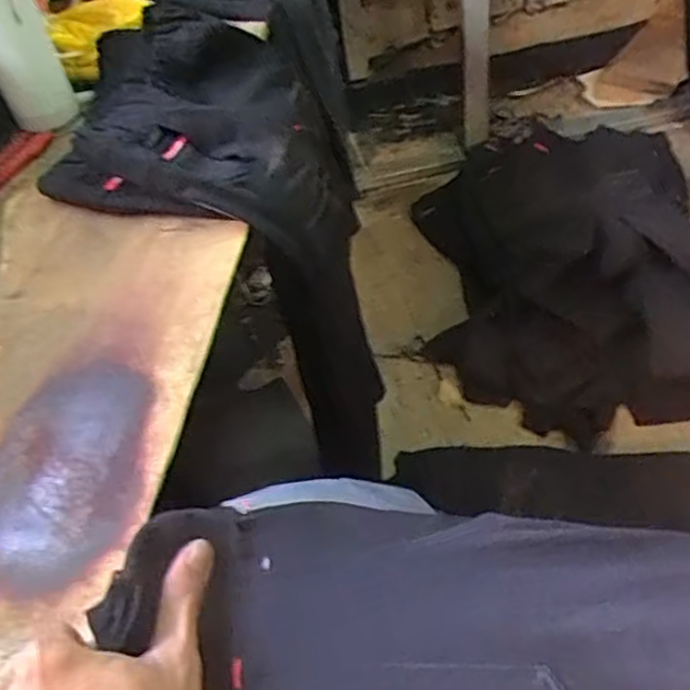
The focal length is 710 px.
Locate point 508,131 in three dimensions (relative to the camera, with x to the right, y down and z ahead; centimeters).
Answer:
(47.8, -62.2, 204.6)

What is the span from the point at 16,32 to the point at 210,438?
71.8 centimetres

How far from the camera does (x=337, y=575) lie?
0.365m

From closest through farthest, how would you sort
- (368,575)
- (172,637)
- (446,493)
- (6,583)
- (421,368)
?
(172,637), (368,575), (6,583), (446,493), (421,368)

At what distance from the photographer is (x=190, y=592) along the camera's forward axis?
346 millimetres

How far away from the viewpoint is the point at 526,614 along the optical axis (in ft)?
1.111

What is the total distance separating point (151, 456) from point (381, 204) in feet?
5.405

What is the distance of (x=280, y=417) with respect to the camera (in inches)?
51.90

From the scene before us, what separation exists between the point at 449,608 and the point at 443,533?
0.041 meters

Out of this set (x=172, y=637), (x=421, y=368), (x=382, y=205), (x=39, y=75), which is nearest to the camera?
(x=172, y=637)

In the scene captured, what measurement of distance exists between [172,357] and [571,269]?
1167 millimetres

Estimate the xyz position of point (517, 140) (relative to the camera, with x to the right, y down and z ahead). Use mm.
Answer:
(483, -573, 1968)

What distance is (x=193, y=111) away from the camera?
70.0 cm

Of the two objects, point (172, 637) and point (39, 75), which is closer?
point (172, 637)

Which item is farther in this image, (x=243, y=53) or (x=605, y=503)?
(x=605, y=503)

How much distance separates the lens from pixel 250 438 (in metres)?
1.291

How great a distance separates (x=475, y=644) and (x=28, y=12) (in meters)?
0.805

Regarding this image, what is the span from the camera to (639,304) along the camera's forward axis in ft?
4.876

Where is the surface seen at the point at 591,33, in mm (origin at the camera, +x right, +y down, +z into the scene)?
(822, -1036, 2330)

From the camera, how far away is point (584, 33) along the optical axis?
2328 millimetres

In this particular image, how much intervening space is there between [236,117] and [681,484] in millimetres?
941

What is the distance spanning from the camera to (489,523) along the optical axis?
378 millimetres

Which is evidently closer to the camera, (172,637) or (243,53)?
(172,637)
